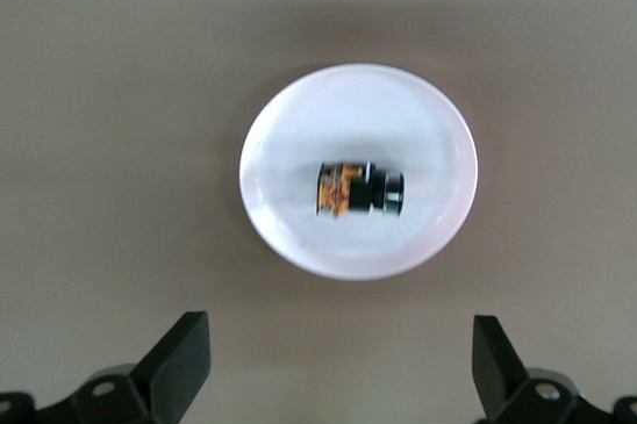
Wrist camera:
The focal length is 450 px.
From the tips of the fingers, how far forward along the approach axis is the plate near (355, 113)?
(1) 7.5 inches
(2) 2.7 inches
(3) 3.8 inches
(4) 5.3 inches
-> 1
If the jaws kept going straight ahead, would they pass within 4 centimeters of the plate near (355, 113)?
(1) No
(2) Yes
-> 1
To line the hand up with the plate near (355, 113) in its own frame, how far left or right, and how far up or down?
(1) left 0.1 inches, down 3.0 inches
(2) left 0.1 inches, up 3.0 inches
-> 2
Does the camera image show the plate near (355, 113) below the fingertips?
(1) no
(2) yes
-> 1
